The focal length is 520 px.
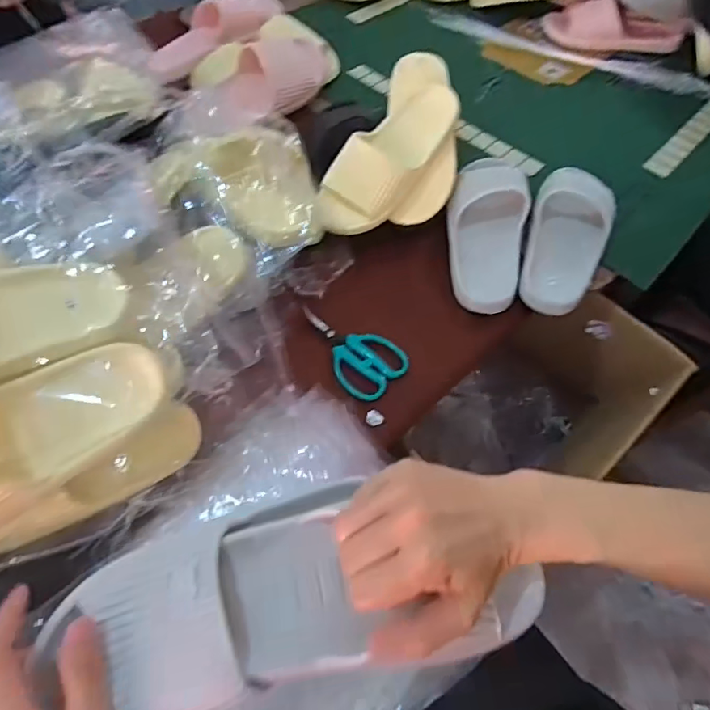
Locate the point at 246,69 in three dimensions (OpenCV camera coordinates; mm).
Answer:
(-173, -454, 822)

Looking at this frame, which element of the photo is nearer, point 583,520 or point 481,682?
point 583,520

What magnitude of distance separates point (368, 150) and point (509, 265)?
9.73 inches

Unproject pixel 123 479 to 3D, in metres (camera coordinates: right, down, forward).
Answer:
(-0.214, 0.114, 0.475)

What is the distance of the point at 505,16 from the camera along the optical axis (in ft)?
3.83

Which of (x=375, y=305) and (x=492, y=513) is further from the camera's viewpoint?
(x=375, y=305)

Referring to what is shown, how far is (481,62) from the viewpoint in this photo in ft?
3.47

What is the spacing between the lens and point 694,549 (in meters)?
0.29

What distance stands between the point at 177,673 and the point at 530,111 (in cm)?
109.8

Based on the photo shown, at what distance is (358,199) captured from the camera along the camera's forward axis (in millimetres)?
691

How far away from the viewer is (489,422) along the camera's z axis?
104.4 centimetres

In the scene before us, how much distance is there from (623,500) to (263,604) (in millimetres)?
232

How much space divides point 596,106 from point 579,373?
54.1 centimetres

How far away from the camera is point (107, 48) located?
1.07m

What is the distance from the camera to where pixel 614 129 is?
1009 millimetres

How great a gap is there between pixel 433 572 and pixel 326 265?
0.51 meters

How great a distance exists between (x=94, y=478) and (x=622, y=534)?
0.41 meters

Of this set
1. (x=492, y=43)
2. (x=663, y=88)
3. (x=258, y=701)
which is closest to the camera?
(x=258, y=701)

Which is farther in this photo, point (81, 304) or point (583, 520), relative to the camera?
point (81, 304)

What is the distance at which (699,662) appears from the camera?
0.96 m

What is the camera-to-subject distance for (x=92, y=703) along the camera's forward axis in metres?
0.29

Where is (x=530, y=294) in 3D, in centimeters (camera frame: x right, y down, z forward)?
(23.0, -7.9, 67.3)

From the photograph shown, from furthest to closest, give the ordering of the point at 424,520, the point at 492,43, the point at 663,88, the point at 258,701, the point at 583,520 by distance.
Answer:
the point at 492,43
the point at 663,88
the point at 258,701
the point at 583,520
the point at 424,520
